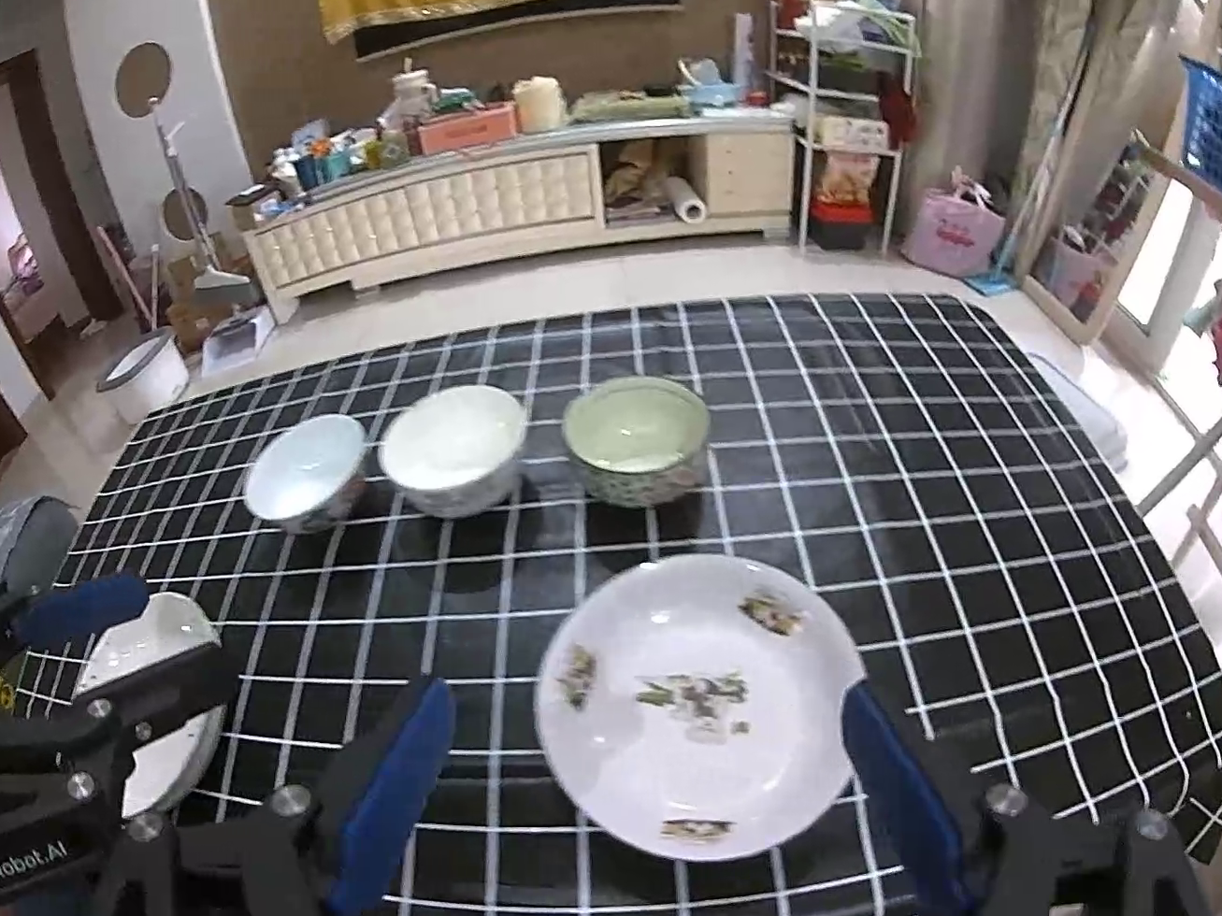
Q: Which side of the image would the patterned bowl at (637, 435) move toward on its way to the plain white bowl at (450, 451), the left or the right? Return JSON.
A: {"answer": "left"}
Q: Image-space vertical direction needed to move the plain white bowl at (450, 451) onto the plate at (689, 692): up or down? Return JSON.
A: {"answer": "down"}
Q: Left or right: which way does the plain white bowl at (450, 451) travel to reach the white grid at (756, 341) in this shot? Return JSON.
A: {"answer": "right"}
